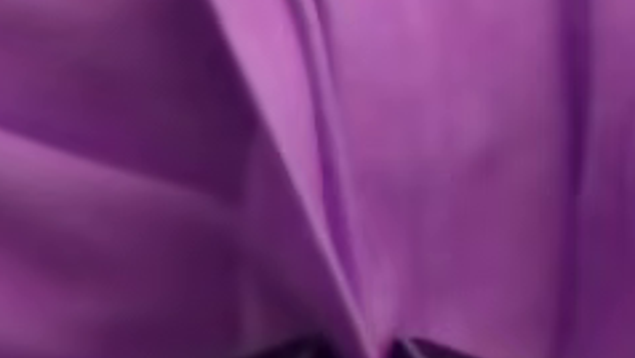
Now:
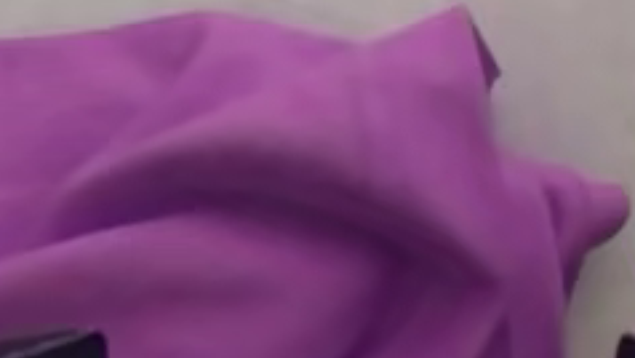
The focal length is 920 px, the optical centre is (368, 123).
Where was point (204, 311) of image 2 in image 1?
[601, 18]
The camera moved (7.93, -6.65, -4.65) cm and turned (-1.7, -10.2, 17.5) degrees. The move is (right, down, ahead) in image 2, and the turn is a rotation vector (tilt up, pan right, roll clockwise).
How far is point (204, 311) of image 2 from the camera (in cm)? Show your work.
In image 1: (601, 18)
Lens distortion: too large to triangulate
Depth by eye ≈ 16.7 cm
